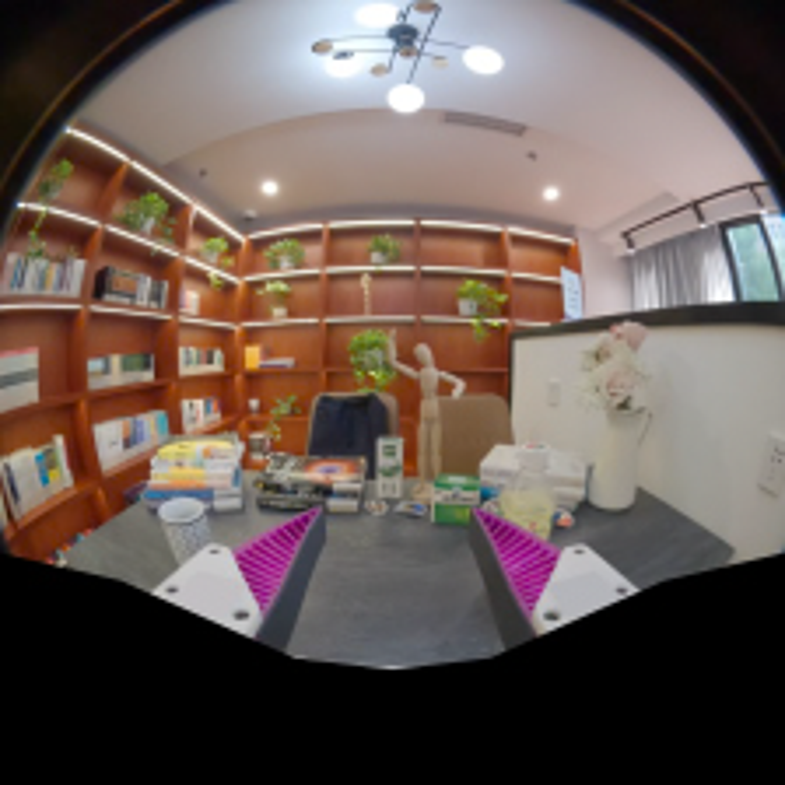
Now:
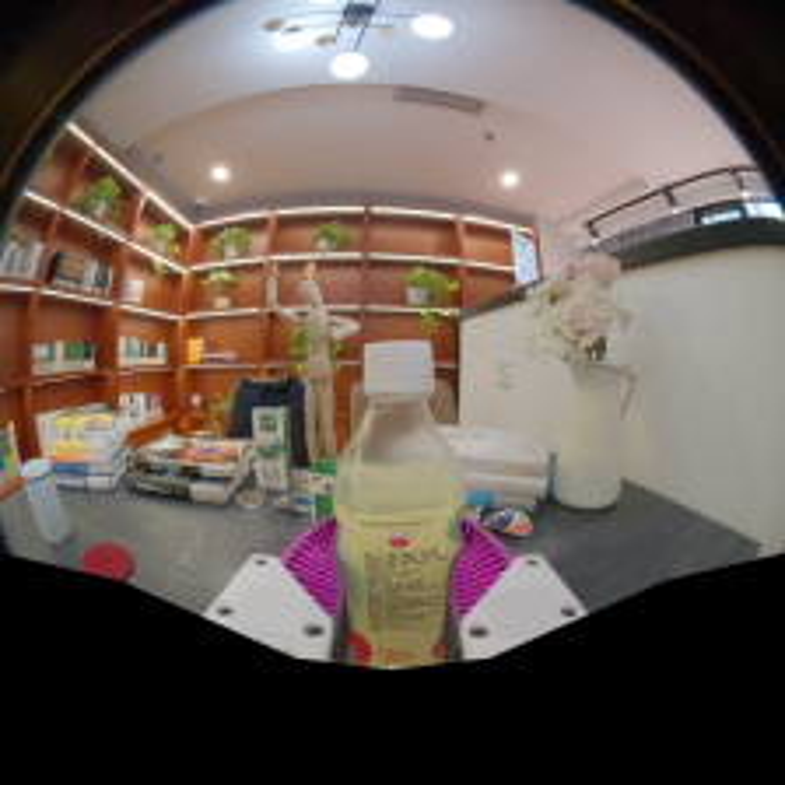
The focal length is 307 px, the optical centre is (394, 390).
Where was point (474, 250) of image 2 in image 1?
[520, 260]
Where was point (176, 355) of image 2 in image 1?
[234, 362]
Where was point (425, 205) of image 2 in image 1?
[472, 217]
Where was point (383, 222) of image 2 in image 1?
[433, 234]
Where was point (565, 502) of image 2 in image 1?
[597, 505]
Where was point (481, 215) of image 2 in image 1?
[525, 226]
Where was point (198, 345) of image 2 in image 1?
[255, 352]
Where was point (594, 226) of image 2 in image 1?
[629, 236]
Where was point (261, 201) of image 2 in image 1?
[312, 214]
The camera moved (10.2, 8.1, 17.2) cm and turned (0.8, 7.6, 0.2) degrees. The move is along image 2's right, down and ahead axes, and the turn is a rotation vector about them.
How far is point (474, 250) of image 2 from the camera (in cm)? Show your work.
In image 1: (520, 260)
Lens distortion: too large to triangulate
Depth ≈ 249.0 cm
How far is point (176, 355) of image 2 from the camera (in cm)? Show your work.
In image 1: (234, 362)
Lens distortion: too large to triangulate
Depth ≈ 221.1 cm
